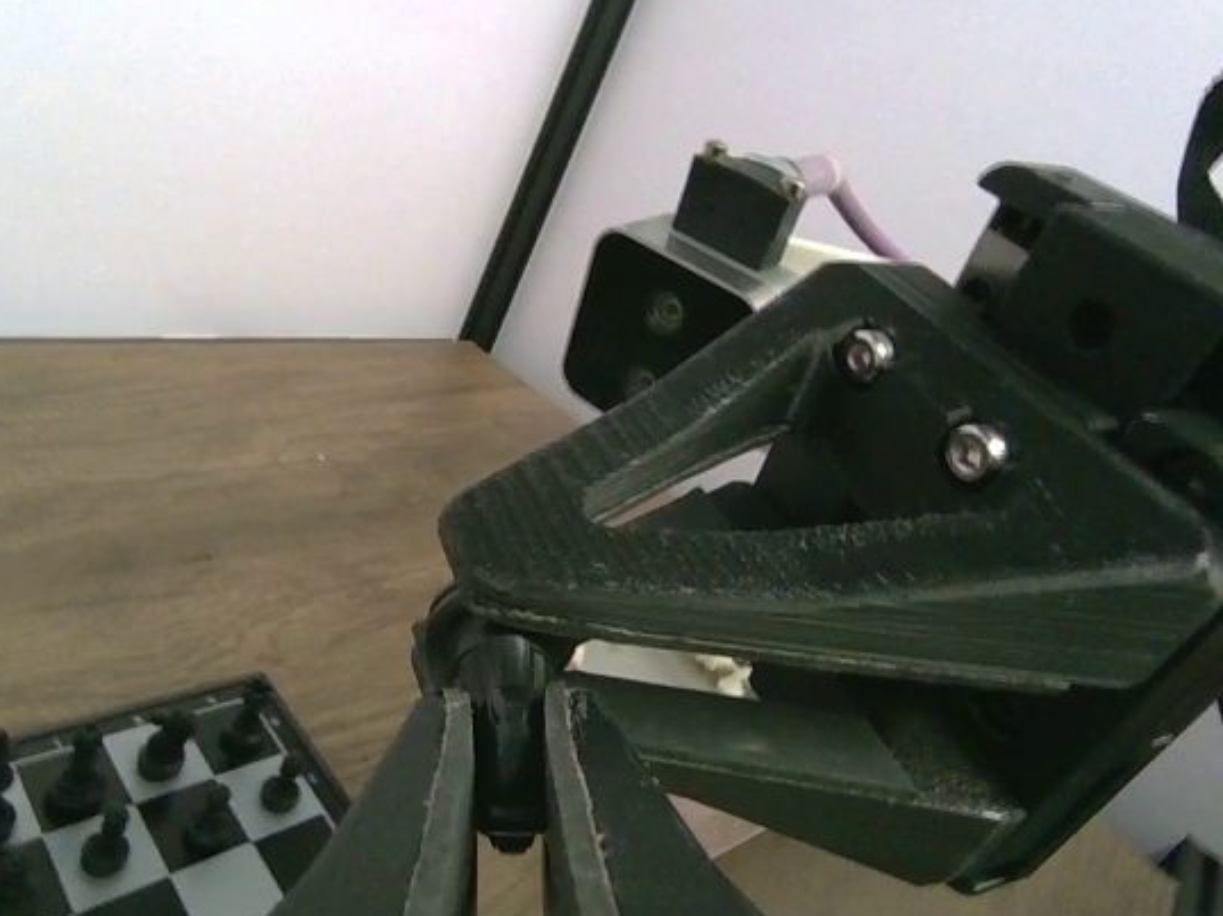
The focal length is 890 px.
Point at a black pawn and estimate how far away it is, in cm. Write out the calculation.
Pixel: (103, 848)
Edges: (104, 812), (104, 876)
Size in the image = 876 − 812 = 64 px
Physical size ≈ 2.2 cm
Depth = focal length × physical size ÷ size in the image = 890 × 2.2 ÷ 64 = 30.6 cm
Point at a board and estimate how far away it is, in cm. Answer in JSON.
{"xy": [173, 905], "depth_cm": 29.5}
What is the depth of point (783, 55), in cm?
74.9
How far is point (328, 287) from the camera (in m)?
0.814
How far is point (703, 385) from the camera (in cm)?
11.9
